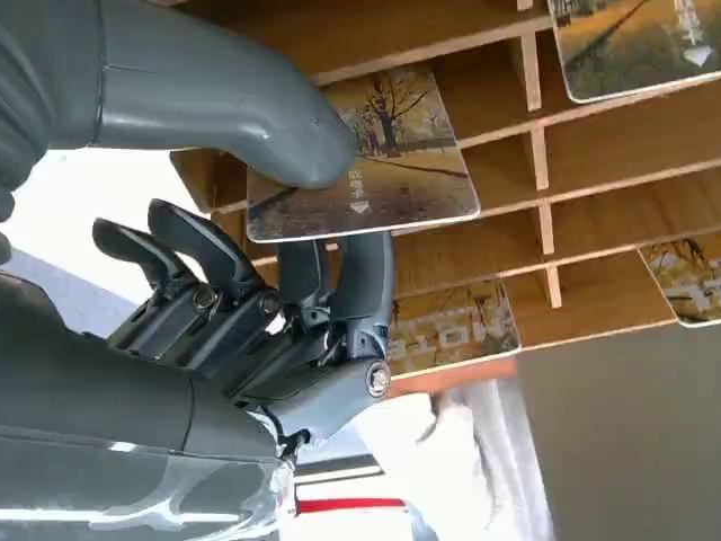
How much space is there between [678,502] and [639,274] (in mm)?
172

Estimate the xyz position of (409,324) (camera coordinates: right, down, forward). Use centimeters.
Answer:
(1.7, 1.9, 16.9)

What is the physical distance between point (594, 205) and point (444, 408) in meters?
0.474

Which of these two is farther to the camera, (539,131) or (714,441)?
(714,441)

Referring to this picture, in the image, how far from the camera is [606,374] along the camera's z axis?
321 mm

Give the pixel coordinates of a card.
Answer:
(398, 157)

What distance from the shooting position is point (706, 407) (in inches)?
11.45

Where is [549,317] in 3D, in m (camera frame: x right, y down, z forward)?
(0.070, 0.017, 0.183)

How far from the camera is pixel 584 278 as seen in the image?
0.184 meters

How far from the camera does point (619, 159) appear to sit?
14.5 cm

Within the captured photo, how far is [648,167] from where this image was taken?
141 millimetres

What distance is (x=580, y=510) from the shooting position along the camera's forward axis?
28.0cm

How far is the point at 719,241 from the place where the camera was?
150mm

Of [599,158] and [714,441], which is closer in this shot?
[599,158]

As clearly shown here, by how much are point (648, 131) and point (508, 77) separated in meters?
0.046

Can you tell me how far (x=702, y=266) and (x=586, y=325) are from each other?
0.044 m

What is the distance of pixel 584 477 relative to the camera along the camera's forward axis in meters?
0.290
